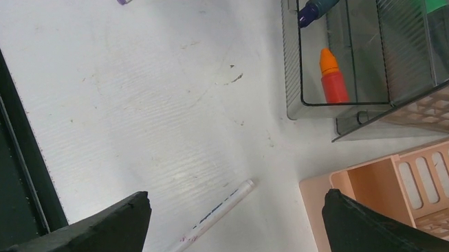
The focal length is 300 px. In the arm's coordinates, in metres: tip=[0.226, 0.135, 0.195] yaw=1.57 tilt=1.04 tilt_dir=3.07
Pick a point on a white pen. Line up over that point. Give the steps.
White pen: pixel (241, 191)
Spot straight below the gripper: (220, 205)
Offset right in the picture ≈ 0.023 m
Offset up in the picture ≈ 0.015 m
Picture right, in the arm's axes = (cos(yaw), sin(yaw)) = (cos(1.57), sin(1.57)) = (0.001, 1.000)
Picture up, in the arm's axes = (-sin(yaw), cos(yaw)) = (-1.000, 0.001)
Move = offset right × picture right + offset up × picture up = 0.023 × (0.001, 1.000) + 0.015 × (-1.000, 0.001) = (-0.015, 0.023) m
New position = tip + move = (0.226, 0.135) + (-0.015, 0.023) = (0.211, 0.158) m
Length of the move = √((-0.015)² + 0.023²) = 0.027 m
Lined up to begin with (within 0.02 m)? 0.027 ≥ 0.02, so no
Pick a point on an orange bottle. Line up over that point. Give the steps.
Orange bottle: pixel (332, 77)
Spot straight below the gripper: (220, 205)
Offset right in the picture ≈ 0.104 m
Offset up in the picture ≈ 0.119 m
Picture right, in the arm's axes = (cos(yaw), sin(yaw)) = (cos(1.57), sin(1.57)) = (0.001, 1.000)
Picture up, in the arm's axes = (-sin(yaw), cos(yaw)) = (-1.000, 0.001)
Move = offset right × picture right + offset up × picture up = 0.104 × (0.001, 1.000) + 0.119 × (-1.000, 0.001) = (-0.119, 0.104) m
New position = tip + move = (0.226, 0.135) + (-0.119, 0.104) = (0.107, 0.239) m
Length of the move = √((-0.119)² + 0.104²) = 0.158 m
Lined up to begin with (within 0.02 m)? 0.158 ≥ 0.02, so no
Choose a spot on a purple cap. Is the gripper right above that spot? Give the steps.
Purple cap: pixel (308, 14)
Spot straight below the gripper: (220, 205)
Offset right in the picture ≈ 0.083 m
Offset up in the picture ≈ 0.185 m
Picture right, in the arm's axes = (cos(yaw), sin(yaw)) = (cos(1.57), sin(1.57)) = (0.001, 1.000)
Picture up, in the arm's axes = (-sin(yaw), cos(yaw)) = (-1.000, 0.001)
Move = offset right × picture right + offset up × picture up = 0.083 × (0.001, 1.000) + 0.185 × (-1.000, 0.001) = (-0.185, 0.083) m
New position = tip + move = (0.226, 0.135) + (-0.185, 0.083) = (0.041, 0.218) m
Length of the move = √((-0.185)² + 0.083²) = 0.203 m
Lined up (within 0.02 m)? 0.203 ≥ 0.02, so no
